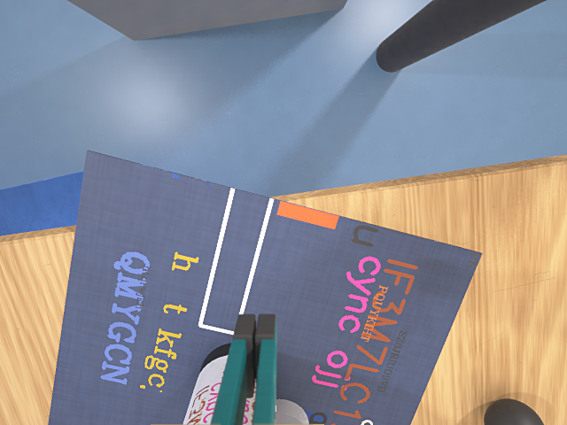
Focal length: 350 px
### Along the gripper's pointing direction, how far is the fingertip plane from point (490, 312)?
Roughly 13.0 cm ahead of the tips.

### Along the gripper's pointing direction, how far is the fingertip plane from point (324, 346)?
Roughly 12.6 cm ahead of the tips.

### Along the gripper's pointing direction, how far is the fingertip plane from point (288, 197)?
Roughly 13.7 cm ahead of the tips.

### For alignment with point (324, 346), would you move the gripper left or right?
I'm going with right.

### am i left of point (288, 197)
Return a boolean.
true

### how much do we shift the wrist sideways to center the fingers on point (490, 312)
It's 16.4 cm right.

